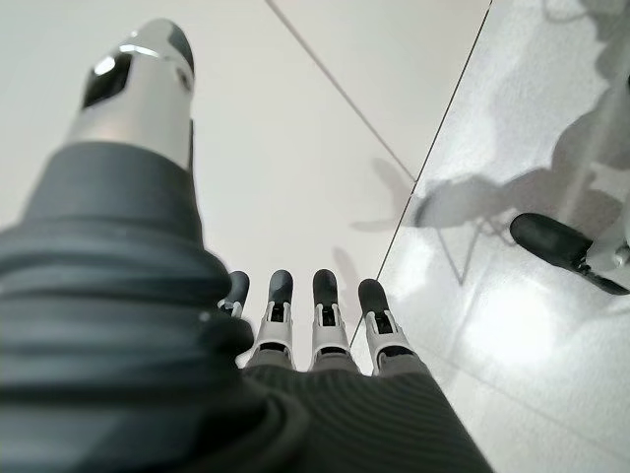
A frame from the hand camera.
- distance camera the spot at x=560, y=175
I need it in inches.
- 22.4 inches.
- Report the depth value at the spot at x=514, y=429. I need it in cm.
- 56.7 centimetres.
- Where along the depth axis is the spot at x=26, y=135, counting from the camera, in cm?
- 13.4 centimetres.
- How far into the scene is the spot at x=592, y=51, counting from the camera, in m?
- 0.562 metres.
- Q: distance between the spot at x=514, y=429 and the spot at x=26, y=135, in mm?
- 784 millimetres.
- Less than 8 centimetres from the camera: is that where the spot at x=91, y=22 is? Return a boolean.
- False
